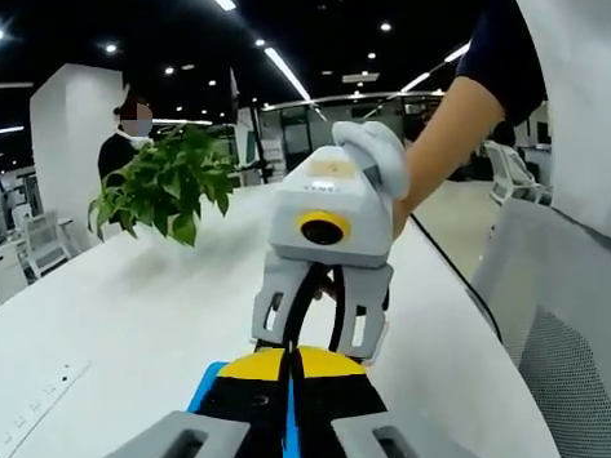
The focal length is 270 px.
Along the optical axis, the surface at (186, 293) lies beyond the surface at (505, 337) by 21 cm.
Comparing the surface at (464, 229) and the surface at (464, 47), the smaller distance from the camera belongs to the surface at (464, 229).
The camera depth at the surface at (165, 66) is 328 cm.
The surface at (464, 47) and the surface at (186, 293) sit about 565 cm from each other.
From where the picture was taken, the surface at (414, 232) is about 64 cm away.
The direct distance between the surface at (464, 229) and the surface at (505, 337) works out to 265 cm.
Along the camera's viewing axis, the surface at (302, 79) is 505 cm out.
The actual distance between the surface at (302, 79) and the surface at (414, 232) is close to 539 cm.
